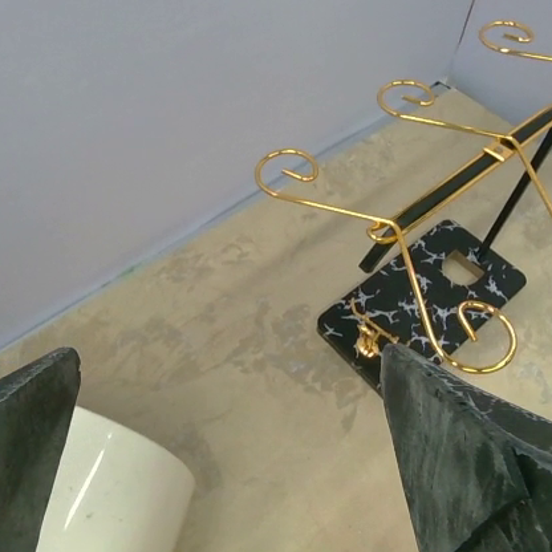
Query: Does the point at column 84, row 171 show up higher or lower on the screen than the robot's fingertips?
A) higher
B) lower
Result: A
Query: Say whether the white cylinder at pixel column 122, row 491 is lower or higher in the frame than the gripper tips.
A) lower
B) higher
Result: A
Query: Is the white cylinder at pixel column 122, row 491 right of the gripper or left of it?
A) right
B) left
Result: B
